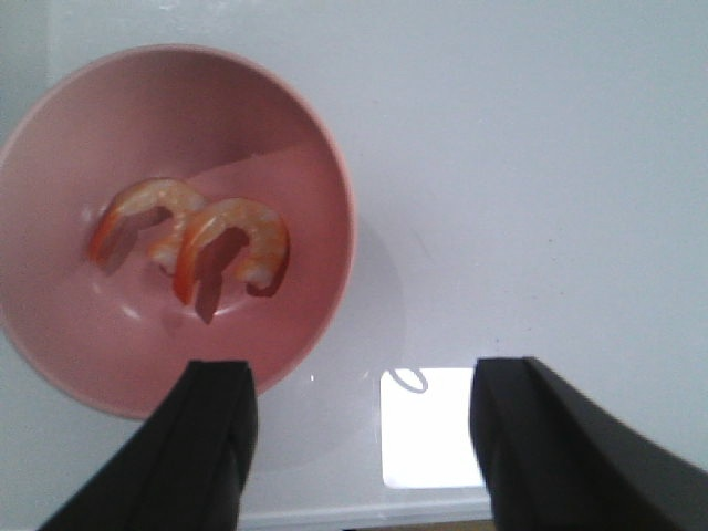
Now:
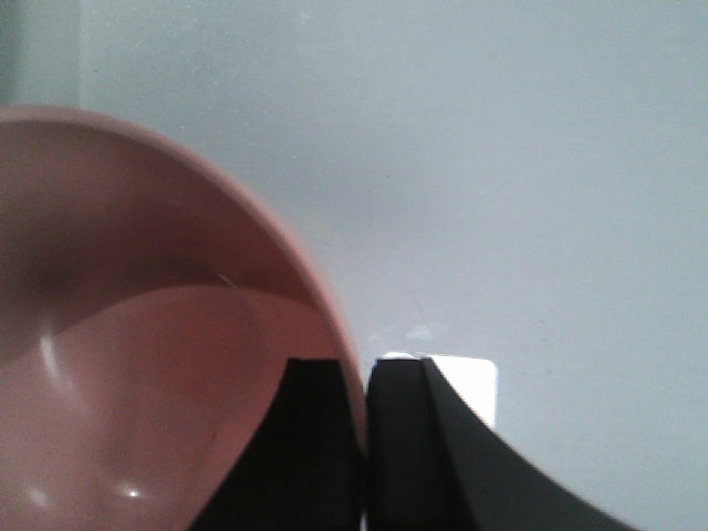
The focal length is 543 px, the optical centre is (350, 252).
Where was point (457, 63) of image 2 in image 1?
out of view
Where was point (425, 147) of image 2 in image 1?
[410, 73]
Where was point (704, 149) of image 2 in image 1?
[693, 54]
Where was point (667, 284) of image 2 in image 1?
[674, 194]
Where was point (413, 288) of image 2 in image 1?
[411, 219]
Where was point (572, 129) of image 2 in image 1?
[559, 44]
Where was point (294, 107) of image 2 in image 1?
[271, 42]
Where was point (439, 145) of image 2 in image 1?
[424, 70]
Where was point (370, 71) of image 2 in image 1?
[346, 0]
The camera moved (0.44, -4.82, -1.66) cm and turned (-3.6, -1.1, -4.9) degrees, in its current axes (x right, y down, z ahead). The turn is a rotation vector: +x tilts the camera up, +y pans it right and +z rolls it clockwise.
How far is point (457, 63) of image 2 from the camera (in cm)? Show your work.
Same point in image 1: out of view, so can't triangulate
Estimated depth ≈ 28.1 cm
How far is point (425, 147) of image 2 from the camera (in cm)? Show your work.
Same point in image 1: (410, 73)
Lens distortion: small
With the camera's turn undone = (410, 73) rotated by (3.6, 1.1, 4.9) degrees = (439, 40)
Disparity in y = 40 - 147 = -107 px
Pixels from centre = 40 - 252 = -212 px
Depth = (focal length * move down - pixels from centre * move ahead) / disparity = (543 * (-4.82) - (-212) * (-1.66)) / (-107) = (-2617.26 - 351.92) / (-107) = -2969.18 / (-107) = 27.7 cm
